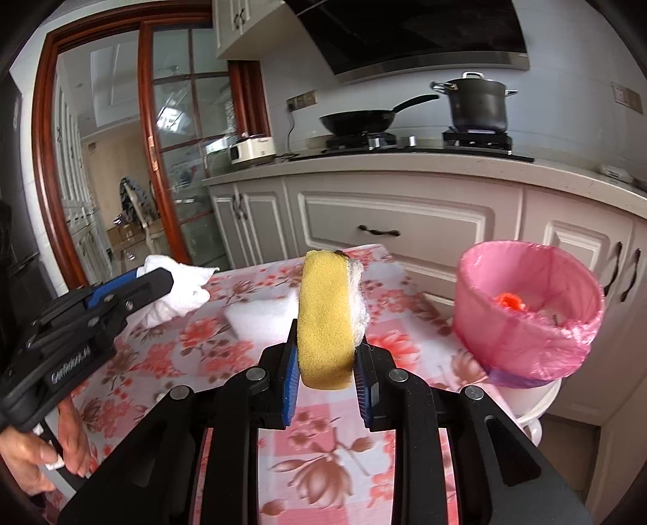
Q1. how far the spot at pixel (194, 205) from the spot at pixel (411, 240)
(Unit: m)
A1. 1.45 metres

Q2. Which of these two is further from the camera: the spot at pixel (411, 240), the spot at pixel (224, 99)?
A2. The spot at pixel (224, 99)

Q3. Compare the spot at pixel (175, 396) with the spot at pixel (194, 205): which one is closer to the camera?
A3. The spot at pixel (175, 396)

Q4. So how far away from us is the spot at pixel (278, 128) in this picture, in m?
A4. 1.51 metres

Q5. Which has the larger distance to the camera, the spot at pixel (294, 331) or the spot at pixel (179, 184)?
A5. The spot at pixel (179, 184)

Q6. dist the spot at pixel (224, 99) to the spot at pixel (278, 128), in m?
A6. 0.48 metres

